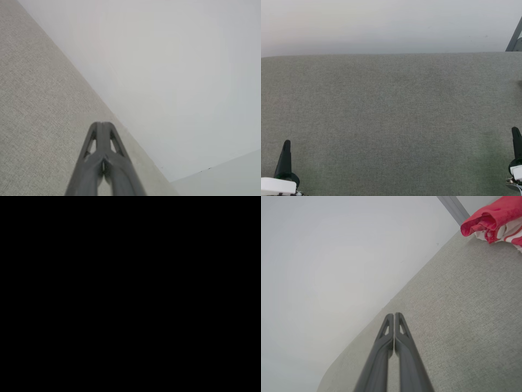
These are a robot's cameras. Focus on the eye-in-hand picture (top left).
From where the picture was taken, the spot at pixel [123, 41] is about 56 cm away.
The picture puts the spot at pixel [144, 24] at a depth of 54 cm.
Looking at the spot at pixel [14, 144] and the spot at pixel [29, 99], the one further back is the spot at pixel [29, 99].
